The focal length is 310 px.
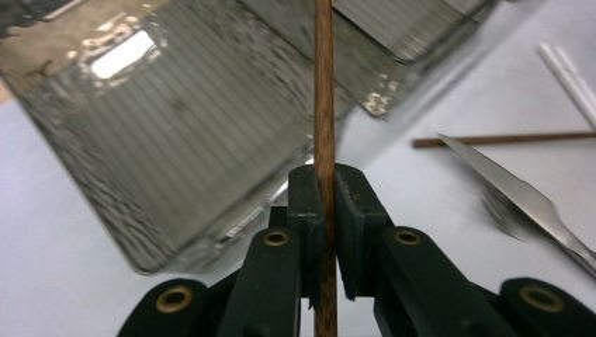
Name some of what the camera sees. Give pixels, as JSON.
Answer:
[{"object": "brown chopstick", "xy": [324, 104]}]

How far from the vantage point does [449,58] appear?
0.283 meters

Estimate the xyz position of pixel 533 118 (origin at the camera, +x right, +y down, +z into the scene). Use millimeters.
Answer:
(205, -44, 263)

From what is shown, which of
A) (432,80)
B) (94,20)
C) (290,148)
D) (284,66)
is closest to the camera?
(284,66)

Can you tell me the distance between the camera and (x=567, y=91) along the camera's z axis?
27.1cm

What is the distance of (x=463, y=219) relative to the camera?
23.6 centimetres

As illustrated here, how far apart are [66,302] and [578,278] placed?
371 mm

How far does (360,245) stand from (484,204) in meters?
0.210

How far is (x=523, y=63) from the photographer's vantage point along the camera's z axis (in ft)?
0.923

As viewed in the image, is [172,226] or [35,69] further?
[35,69]

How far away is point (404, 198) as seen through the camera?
0.242 meters

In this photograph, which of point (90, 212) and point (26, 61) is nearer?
point (90, 212)

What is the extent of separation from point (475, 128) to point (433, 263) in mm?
241

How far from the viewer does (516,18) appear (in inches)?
11.74

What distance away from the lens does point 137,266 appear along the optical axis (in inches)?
6.06

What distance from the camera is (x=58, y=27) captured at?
0.286 metres

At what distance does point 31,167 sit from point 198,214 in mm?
152

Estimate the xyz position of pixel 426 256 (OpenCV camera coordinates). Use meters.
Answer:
(0.027, 0.018, 0.064)
